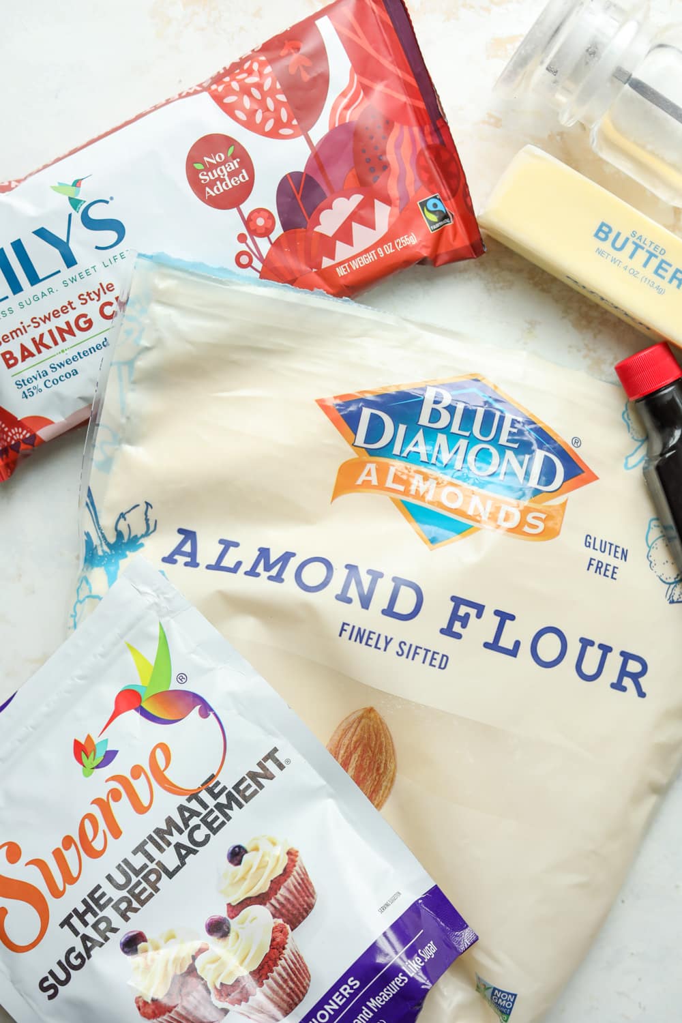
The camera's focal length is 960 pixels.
Prompt: Is the point at (x=244, y=118) less than 700mm away from where the picture was taken?
1) Yes
2) No
Response: 1

Prompt: dist the point at (x=181, y=247) to the almond illustration located at (x=366, y=753)?
1) 469mm
2) 215mm
3) 1022mm
Response: 2

Prompt: Is the separation between the almond illustration and the camera under 600mm?
1) Yes
2) No
Response: 1

Prompt: 310mm: is the point at (x=181, y=247) farther than that from the camera?
1) Yes
2) No
Response: 1

Prompt: Is the point at (x=605, y=416) in excess of 800mm from the lens?
1) Yes
2) No
Response: 2

Prompt: How far apart are the point at (x=605, y=416) and the point at (x=28, y=275) in real space, point to point?
1) 241mm
2) 410mm
Response: 1

Prompt: How far away from the viewer does the point at (x=28, y=275) sit?
1) 837mm
2) 1795mm
3) 390mm
Response: 3

